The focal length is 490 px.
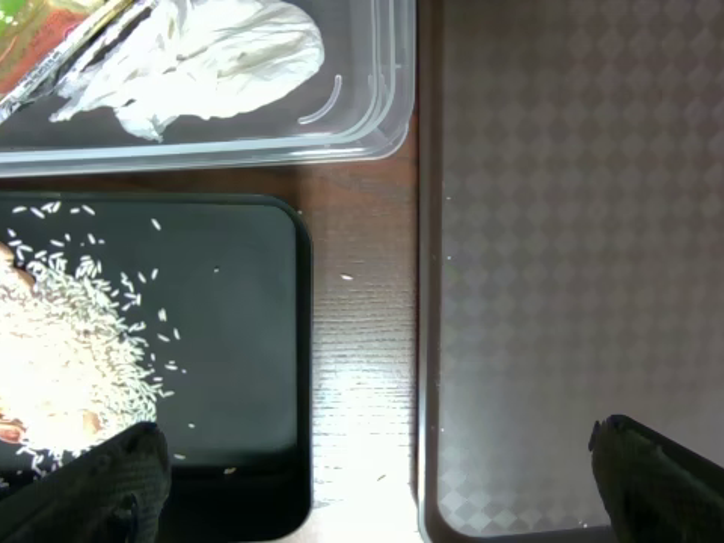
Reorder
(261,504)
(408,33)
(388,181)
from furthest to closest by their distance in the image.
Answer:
(261,504)
(388,181)
(408,33)

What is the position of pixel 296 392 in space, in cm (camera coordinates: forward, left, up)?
(28.6, 3.8, -7.1)

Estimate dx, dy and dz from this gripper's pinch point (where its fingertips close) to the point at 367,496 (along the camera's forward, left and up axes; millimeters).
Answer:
(213, -2, -108)

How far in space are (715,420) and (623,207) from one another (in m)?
0.165

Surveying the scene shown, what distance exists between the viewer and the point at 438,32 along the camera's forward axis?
0.806ft

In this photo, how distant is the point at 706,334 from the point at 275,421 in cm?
27.2

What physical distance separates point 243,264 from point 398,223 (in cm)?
8.7

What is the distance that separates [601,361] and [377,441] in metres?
0.146

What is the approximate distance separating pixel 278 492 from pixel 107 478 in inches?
9.18

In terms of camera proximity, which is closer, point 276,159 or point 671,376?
point 276,159

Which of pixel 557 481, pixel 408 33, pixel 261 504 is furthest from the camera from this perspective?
pixel 557 481

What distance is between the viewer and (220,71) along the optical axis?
0.218 metres

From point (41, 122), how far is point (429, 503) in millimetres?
303

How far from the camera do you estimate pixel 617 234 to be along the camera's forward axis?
0.279 m

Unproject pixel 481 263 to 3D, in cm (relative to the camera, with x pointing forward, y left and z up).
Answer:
(27.6, -6.8, 0.5)

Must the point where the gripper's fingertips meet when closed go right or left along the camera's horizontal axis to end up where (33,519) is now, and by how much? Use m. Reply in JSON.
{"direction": "left", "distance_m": 0.045}

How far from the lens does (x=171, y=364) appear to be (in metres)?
0.275

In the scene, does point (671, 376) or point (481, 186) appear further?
point (671, 376)

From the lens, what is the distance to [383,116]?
0.250 meters

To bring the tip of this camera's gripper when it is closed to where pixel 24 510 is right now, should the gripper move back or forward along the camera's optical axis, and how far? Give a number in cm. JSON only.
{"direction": "back", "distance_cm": 3.0}

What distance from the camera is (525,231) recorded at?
0.274 metres

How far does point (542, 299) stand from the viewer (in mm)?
285

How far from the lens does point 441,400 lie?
0.966ft

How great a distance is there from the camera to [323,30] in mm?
239

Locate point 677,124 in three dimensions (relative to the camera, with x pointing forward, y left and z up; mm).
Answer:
(267, -176, 82)

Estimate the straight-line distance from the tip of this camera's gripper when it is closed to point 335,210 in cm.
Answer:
18.3

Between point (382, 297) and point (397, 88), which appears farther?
point (382, 297)
